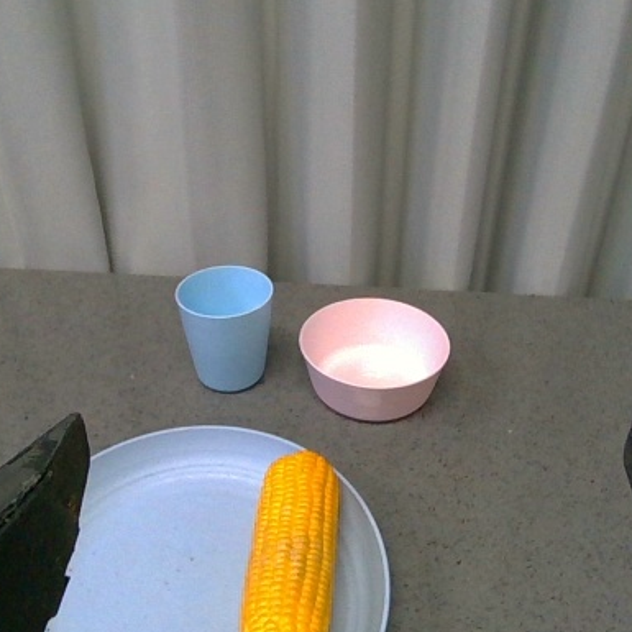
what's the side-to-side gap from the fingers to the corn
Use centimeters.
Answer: Left 1.0 cm.
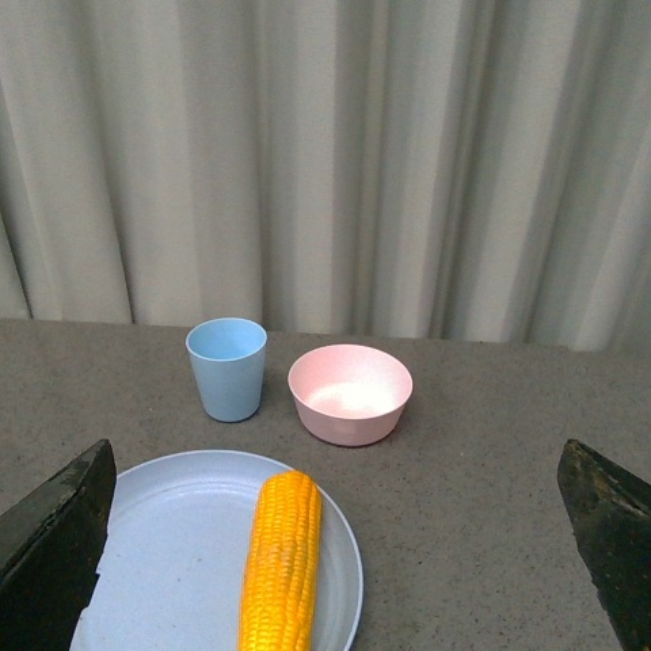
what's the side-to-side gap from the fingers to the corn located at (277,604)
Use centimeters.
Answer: Left 1.2 cm.
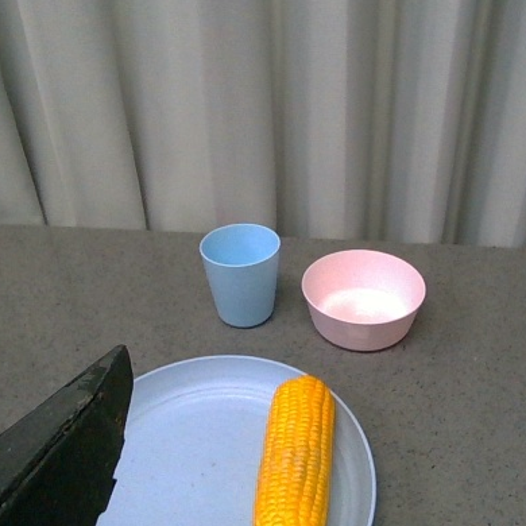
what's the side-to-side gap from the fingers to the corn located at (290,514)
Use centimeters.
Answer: Left 1.3 cm.
